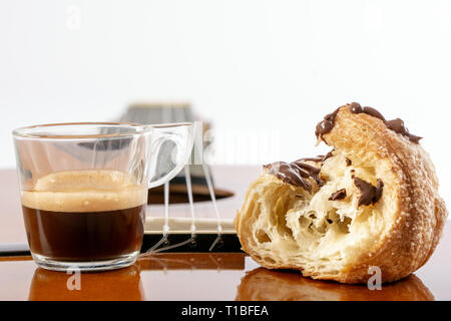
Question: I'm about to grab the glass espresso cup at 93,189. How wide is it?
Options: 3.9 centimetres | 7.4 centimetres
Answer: 7.4 centimetres

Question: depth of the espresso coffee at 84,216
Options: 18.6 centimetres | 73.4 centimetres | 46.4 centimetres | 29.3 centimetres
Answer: 46.4 centimetres

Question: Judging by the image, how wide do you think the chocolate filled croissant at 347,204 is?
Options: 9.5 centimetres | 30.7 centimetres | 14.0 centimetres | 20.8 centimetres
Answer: 9.5 centimetres

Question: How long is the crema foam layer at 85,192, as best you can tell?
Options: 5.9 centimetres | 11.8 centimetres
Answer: 5.9 centimetres

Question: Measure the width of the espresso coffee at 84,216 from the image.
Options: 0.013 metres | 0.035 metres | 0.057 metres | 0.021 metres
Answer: 0.057 metres

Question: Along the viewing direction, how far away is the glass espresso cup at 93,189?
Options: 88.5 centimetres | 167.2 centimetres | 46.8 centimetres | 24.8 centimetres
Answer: 46.8 centimetres

